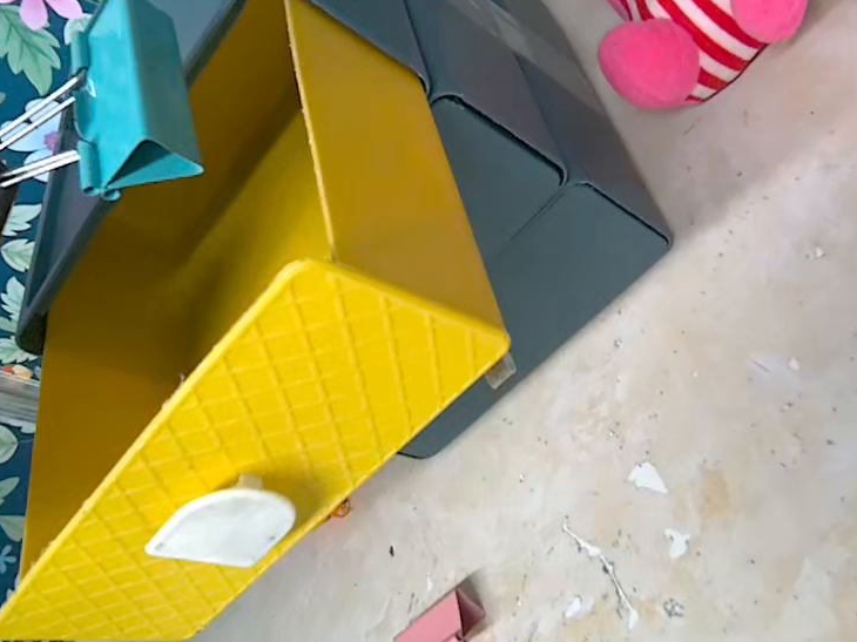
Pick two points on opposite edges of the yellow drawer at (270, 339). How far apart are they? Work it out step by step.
Real size ~ 19.3 cm
Opposite edges: (81, 639), (424, 96)
Size in pixels = sqrt((424 - 81)**2 + (639 - 96)**2) = 642 px
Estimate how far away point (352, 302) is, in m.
0.181
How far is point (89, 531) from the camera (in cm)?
21.5
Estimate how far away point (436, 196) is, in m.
0.226
